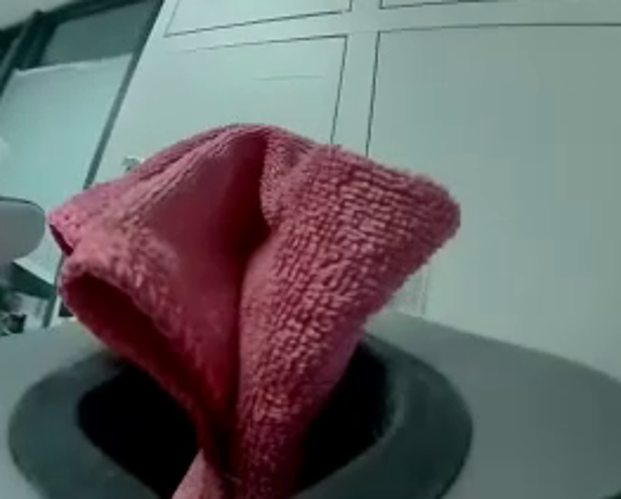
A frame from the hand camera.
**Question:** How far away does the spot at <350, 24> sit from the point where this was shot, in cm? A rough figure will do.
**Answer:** approx. 30 centimeters

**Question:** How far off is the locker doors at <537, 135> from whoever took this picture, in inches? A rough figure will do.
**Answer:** approx. 9 inches

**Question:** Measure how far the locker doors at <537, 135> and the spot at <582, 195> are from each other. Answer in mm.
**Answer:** approx. 53 millimeters

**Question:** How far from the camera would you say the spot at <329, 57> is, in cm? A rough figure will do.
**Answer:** approx. 30 centimeters

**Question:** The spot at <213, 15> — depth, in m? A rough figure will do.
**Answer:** approx. 0.36 meters

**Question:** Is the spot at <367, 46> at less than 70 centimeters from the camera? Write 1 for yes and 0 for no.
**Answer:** 1

